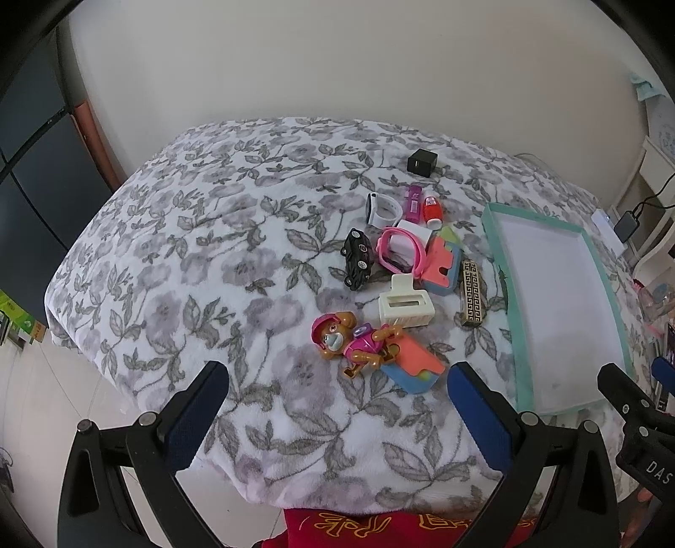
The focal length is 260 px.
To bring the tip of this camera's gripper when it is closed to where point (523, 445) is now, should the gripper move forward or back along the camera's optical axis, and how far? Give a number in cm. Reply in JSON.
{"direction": "back", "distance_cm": 8.0}

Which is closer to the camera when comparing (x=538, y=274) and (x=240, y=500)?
(x=240, y=500)

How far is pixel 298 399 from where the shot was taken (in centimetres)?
23.2

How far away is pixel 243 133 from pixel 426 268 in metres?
0.58

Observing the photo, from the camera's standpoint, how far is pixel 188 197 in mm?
420

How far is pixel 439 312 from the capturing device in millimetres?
274

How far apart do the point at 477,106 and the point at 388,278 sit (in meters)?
0.52

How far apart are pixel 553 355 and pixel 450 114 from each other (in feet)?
1.86

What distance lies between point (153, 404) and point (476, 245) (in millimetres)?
464

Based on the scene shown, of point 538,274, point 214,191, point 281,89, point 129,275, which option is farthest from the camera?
point 281,89

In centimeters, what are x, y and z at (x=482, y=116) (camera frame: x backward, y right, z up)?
(-45.1, 35.5, 42.0)

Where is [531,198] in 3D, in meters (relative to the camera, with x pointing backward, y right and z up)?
(-0.385, 0.390, 0.183)

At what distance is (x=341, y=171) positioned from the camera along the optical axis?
16.69 inches

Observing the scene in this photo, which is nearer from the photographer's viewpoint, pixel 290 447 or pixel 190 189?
pixel 290 447

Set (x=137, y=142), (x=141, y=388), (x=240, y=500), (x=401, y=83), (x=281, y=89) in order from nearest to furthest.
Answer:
(x=240, y=500)
(x=141, y=388)
(x=401, y=83)
(x=281, y=89)
(x=137, y=142)

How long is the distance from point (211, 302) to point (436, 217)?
0.31m

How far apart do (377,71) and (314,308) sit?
1.904ft

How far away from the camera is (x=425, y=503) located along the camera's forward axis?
16.7cm

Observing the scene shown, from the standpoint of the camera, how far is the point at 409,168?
1.356 ft

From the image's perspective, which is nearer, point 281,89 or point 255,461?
point 255,461

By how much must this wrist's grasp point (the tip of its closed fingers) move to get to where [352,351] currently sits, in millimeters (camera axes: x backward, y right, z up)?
(-92, 14, -19)

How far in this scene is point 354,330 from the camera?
0.23 meters

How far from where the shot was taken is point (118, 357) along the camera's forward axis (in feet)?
0.83

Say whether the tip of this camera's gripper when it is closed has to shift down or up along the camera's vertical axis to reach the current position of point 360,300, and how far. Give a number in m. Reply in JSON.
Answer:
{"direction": "up", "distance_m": 0.022}

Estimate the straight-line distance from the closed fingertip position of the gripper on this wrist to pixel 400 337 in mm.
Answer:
126

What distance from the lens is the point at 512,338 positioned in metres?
0.24

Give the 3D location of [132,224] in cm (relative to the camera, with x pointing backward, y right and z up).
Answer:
(-40.0, -42.1, 13.6)
